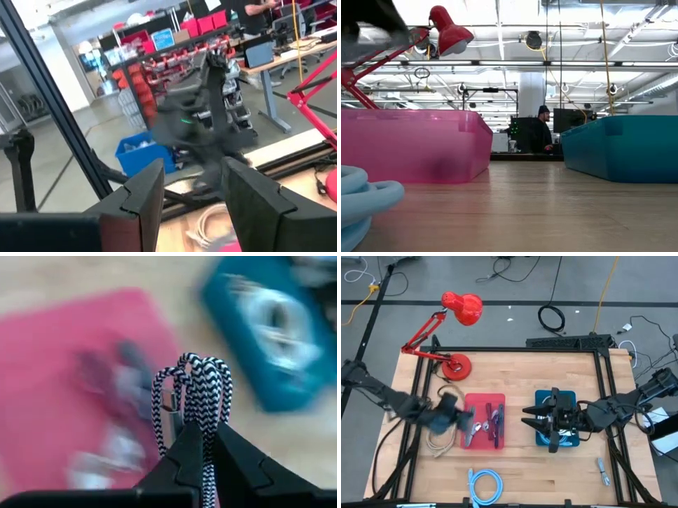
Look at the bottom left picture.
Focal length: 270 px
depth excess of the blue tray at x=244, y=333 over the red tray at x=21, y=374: 109 millimetres
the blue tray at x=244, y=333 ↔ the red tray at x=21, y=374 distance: 278 millimetres
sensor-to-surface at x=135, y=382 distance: 304 millimetres
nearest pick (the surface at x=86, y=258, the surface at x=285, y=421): The surface at x=86, y=258
